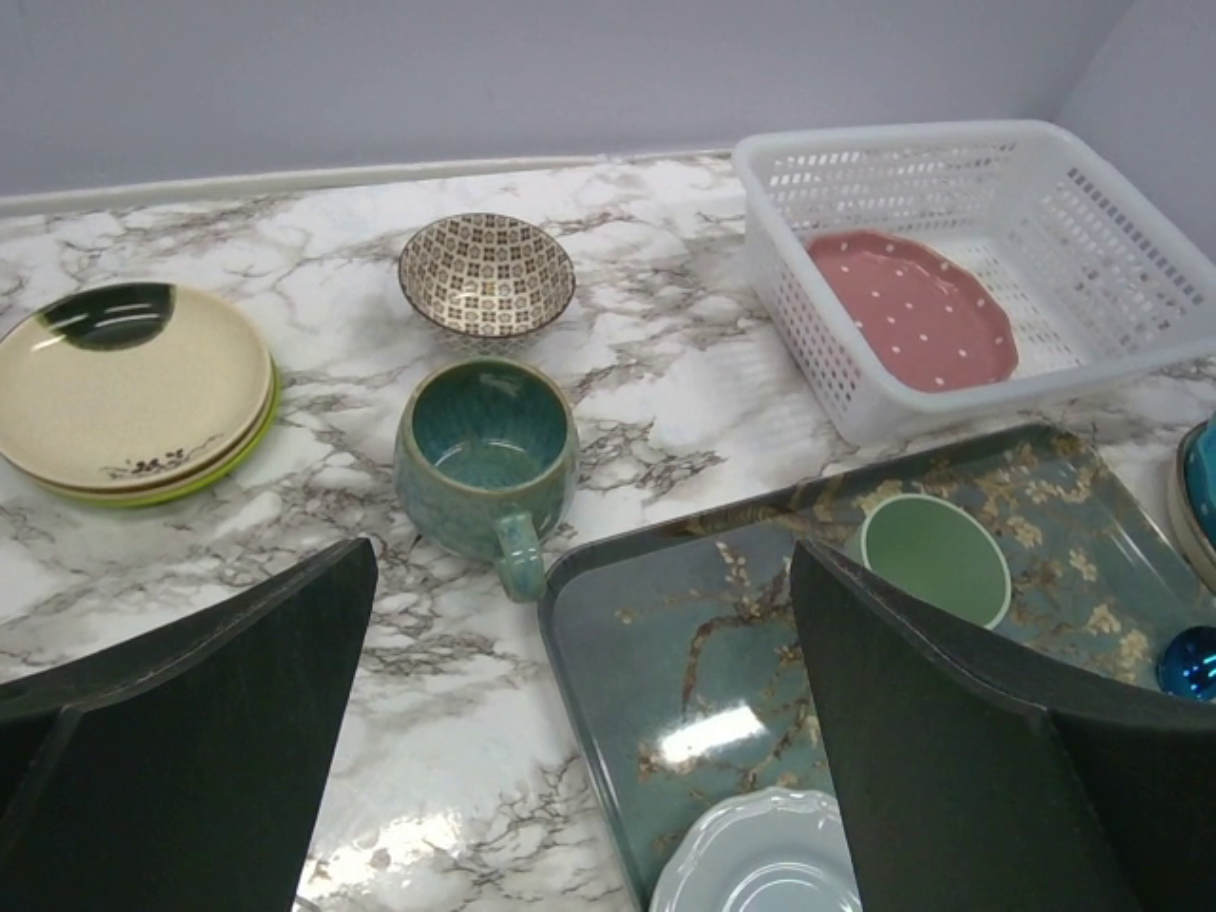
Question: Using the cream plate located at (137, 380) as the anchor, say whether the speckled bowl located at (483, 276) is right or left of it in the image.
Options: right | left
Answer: right

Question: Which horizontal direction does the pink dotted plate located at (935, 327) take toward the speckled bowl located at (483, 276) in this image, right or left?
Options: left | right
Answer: left

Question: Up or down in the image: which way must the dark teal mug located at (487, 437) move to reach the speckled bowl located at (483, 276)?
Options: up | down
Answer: up

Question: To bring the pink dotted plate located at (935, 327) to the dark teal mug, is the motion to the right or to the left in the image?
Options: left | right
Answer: left

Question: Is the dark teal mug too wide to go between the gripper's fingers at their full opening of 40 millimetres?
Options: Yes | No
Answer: Yes

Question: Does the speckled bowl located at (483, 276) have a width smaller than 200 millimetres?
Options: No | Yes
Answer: Yes

